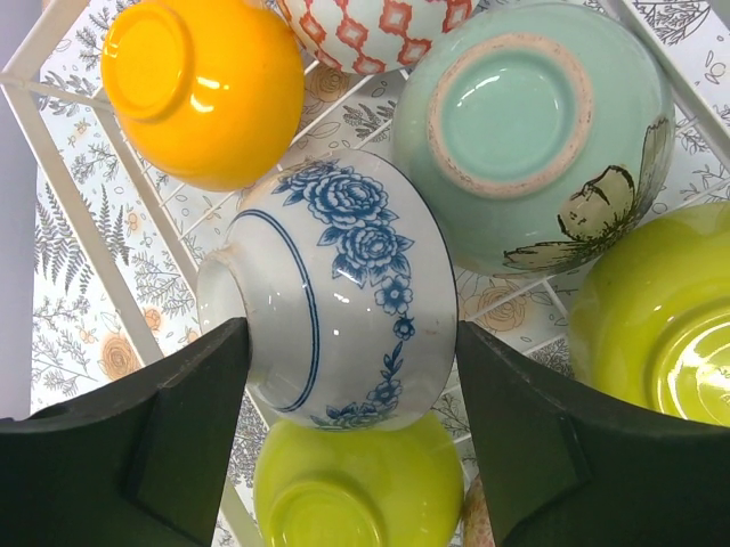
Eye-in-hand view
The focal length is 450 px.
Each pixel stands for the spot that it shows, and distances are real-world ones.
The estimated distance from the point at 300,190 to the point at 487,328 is 6 inches.
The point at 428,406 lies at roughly 6 inches from the camera.
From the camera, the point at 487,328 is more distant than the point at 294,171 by 4 inches.
